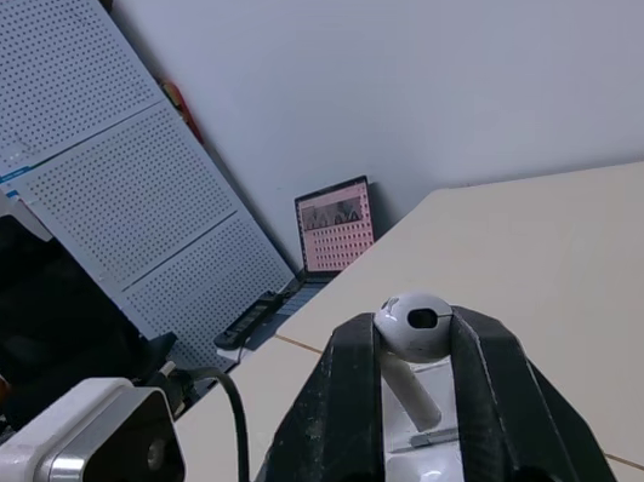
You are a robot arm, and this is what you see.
Can you estimate how wide the pegboard at column 106, row 204 actually is? Use m. Number only. 0.43
